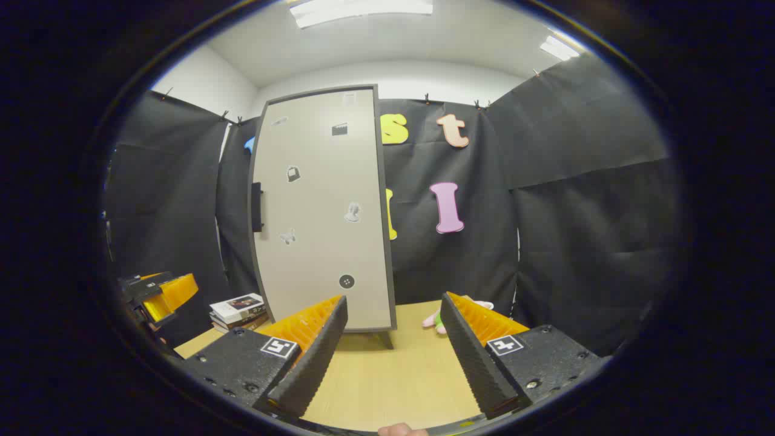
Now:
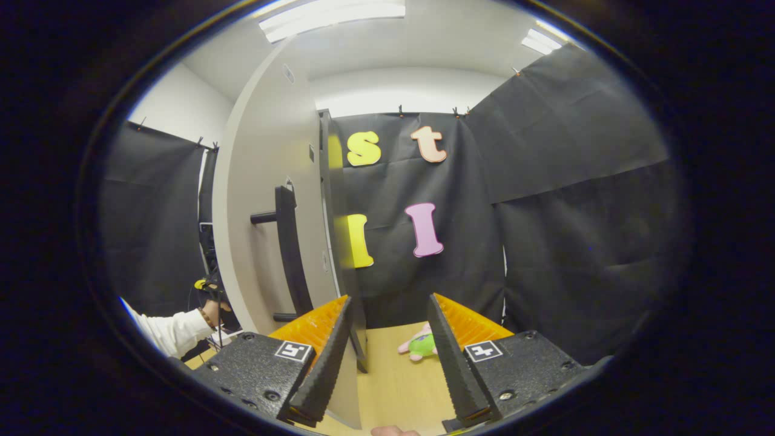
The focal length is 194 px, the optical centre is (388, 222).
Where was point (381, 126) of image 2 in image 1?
[408, 111]
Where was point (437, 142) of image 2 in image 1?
[460, 129]
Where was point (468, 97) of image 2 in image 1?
[489, 92]
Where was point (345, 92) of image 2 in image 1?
[373, 78]
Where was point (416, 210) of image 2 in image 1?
[441, 188]
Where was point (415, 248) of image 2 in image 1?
[437, 224]
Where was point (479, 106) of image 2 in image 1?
[499, 100]
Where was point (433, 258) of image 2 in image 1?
[453, 235]
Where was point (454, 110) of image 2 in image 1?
[476, 102]
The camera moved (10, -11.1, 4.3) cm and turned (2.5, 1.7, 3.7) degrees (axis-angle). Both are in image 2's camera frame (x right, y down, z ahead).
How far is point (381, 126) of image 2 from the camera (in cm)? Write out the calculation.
Same point in image 1: (408, 111)
Lens distortion: too large to triangulate
Depth ≈ 113.7 cm
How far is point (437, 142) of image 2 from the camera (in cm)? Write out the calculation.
Same point in image 1: (460, 129)
Lens distortion: too large to triangulate
Depth ≈ 109.9 cm
